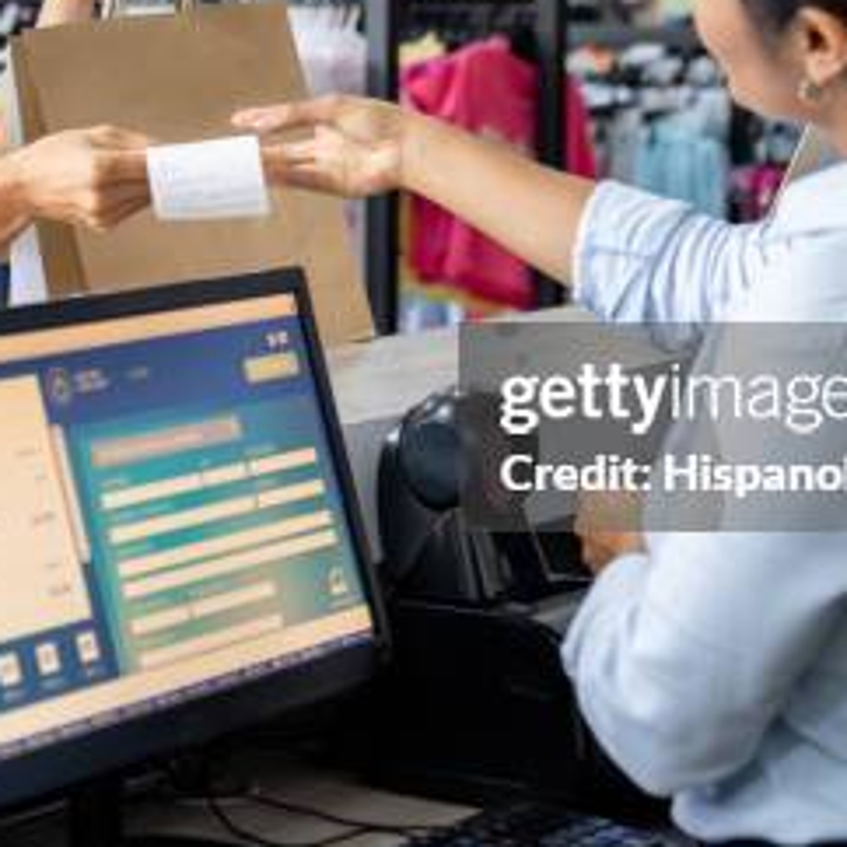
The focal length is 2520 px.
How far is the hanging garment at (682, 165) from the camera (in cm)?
602.3
